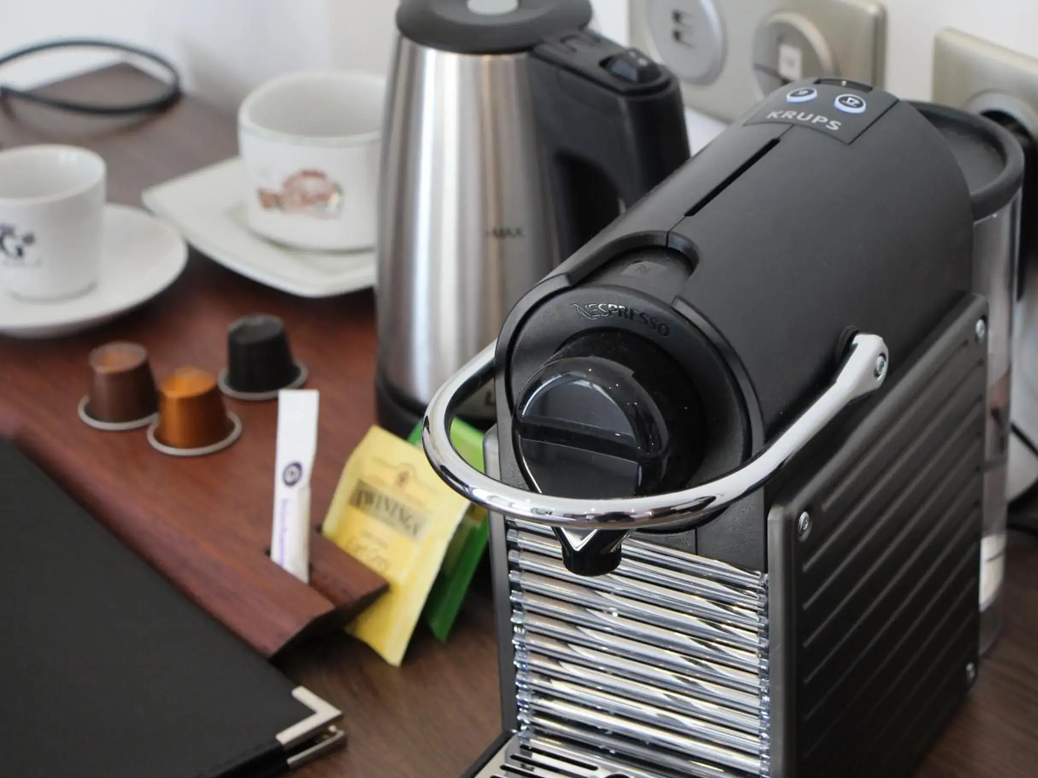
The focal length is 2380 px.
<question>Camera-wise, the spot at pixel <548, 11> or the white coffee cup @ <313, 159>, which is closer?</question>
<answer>The spot at pixel <548, 11>.</answer>
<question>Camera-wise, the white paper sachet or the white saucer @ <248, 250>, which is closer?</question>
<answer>The white paper sachet.</answer>
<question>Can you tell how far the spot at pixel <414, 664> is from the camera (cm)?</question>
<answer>Estimated at 91.4 centimetres.</answer>
